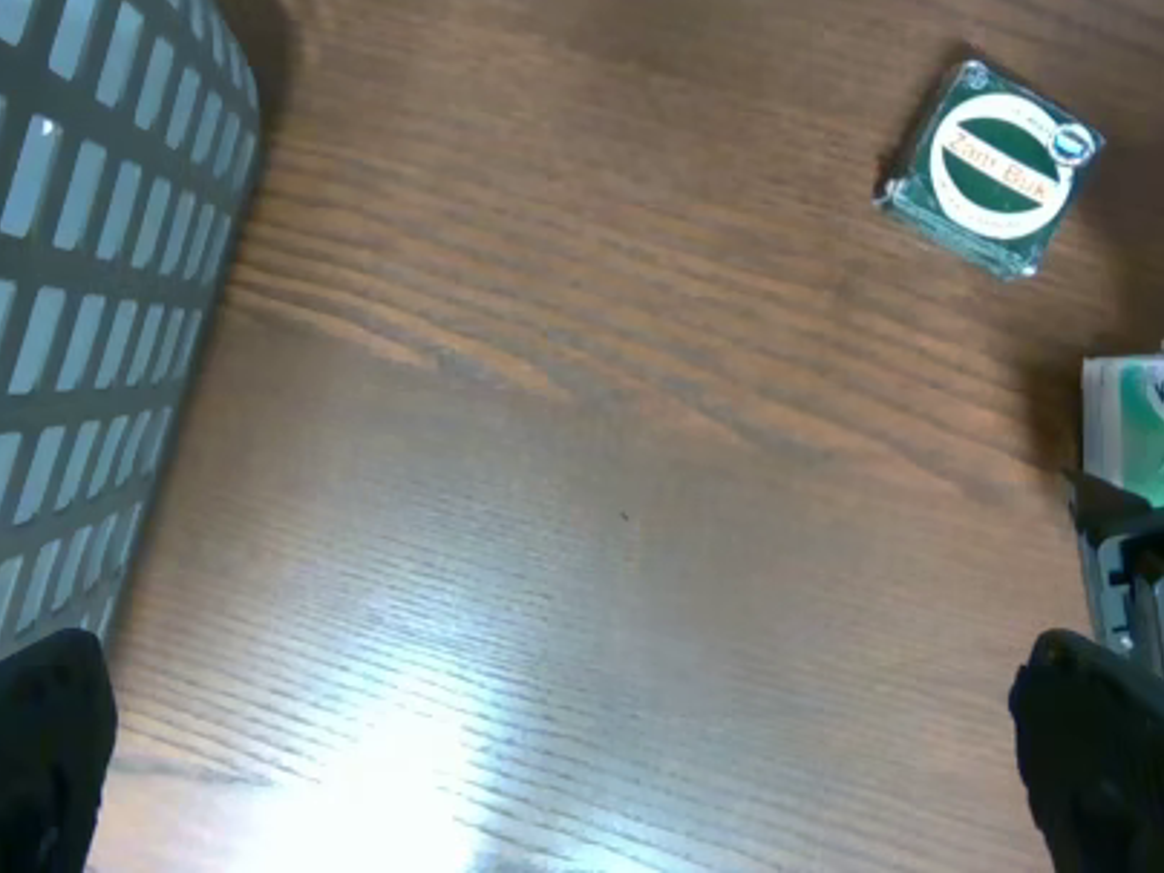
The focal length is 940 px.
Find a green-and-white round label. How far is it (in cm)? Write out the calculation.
Pixel: (1004, 151)
Endpoints: (938, 133), (1065, 200)
Size in the image = sqrt((1065 - 938)^2 + (200 - 133)^2) = 144 px
Actual size: about 5.5 cm
Depth = focal length * actual size / size in the image = 940 * 5.5 / 144 = 35.9 cm
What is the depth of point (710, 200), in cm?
38.4
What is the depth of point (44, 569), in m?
0.275
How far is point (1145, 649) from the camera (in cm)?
26.6
